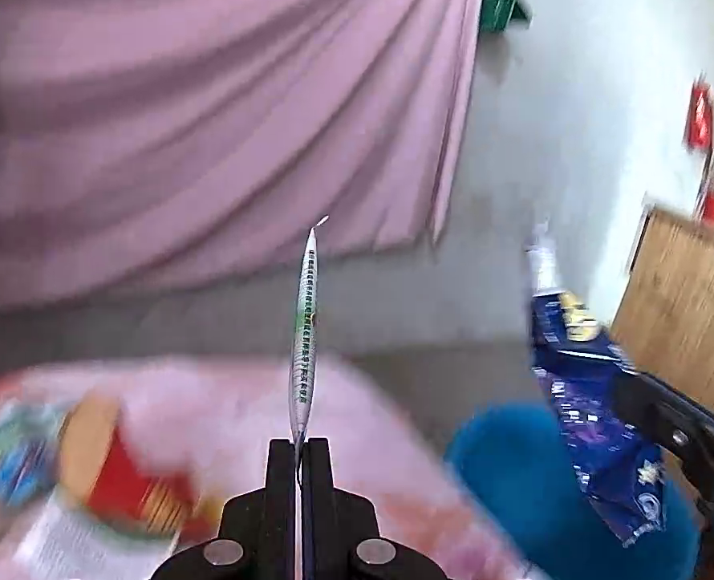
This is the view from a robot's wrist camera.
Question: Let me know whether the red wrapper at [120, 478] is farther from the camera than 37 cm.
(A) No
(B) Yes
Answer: (A)

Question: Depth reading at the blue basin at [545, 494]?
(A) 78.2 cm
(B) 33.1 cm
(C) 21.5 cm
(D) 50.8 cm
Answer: (D)

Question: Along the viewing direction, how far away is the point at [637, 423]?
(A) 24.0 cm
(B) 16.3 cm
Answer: (B)

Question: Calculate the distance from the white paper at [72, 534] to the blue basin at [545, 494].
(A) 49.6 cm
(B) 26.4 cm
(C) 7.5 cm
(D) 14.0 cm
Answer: (A)

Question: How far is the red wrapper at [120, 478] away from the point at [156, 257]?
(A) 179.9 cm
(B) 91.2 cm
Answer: (B)

